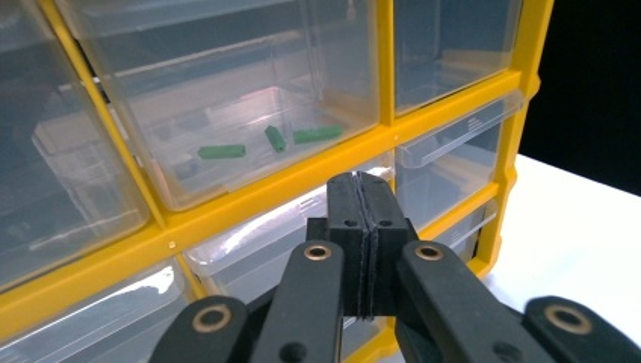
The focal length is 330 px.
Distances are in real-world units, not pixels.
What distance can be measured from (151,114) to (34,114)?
1.23 inches

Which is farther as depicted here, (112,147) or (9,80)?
(112,147)

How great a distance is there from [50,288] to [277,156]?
0.095m

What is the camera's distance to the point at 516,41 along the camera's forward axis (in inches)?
8.57

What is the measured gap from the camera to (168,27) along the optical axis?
104 mm

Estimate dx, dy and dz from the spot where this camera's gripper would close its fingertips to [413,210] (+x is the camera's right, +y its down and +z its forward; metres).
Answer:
(0.054, 0.013, 0.114)

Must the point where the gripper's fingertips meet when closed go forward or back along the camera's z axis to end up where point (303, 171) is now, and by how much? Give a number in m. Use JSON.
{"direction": "forward", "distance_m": 0.041}

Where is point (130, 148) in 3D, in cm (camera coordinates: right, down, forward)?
(-6.6, -1.1, 11.3)

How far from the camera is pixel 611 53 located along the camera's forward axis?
74.8cm

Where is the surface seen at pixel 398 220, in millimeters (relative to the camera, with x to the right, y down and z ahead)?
(20, 10, 86)

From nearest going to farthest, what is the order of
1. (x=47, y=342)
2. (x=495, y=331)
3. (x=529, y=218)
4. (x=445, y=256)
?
(x=495, y=331) → (x=445, y=256) → (x=47, y=342) → (x=529, y=218)

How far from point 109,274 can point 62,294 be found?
0.049 ft

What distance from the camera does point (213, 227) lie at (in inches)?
5.42

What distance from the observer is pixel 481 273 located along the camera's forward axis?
0.321 m

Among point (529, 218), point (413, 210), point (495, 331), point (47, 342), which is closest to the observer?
point (495, 331)

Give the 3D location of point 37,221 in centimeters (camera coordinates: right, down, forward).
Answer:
(-9.3, 1.3, 10.6)

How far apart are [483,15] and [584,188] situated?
0.363 metres

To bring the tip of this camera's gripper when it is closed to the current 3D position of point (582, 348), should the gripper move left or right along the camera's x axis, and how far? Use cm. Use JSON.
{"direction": "right", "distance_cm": 3.1}

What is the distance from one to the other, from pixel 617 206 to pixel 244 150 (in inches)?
18.54

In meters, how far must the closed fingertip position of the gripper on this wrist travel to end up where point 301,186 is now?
0.047

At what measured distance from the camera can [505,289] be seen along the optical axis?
32.6 cm

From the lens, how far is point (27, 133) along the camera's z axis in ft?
0.311

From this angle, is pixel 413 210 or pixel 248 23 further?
pixel 413 210

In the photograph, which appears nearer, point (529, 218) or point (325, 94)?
point (325, 94)

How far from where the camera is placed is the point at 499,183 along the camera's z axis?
0.276 metres

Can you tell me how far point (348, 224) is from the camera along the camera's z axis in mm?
86

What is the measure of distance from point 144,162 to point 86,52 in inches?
1.52
